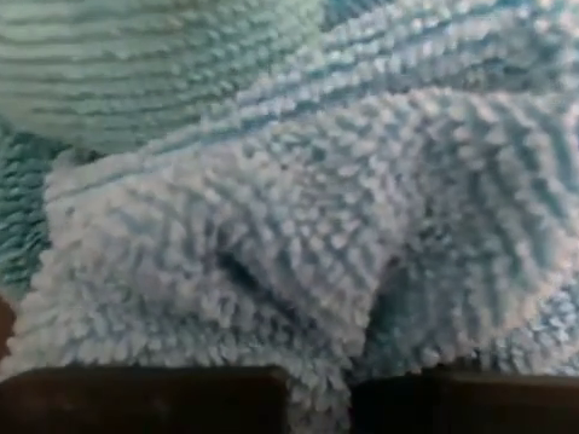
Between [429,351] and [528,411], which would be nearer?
[528,411]

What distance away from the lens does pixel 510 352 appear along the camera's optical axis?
64 mm

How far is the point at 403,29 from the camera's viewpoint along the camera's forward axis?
56 mm

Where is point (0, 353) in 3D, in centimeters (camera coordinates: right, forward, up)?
(-10.2, 13.0, -4.8)

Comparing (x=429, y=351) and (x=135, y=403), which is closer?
(x=135, y=403)

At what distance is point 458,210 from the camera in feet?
0.185

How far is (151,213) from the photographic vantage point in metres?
0.050

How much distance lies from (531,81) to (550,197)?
1.6cm

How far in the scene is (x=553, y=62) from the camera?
2.12 inches

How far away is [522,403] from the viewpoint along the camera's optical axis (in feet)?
0.121

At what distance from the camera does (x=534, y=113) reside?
5.3 cm

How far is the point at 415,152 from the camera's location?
0.177 feet

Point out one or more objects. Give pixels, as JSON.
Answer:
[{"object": "teal towels", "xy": [271, 265]}]

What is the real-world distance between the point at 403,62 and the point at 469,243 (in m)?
0.027

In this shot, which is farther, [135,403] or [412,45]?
[412,45]

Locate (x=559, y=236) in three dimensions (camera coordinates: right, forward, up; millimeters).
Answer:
(37, 56, -3)
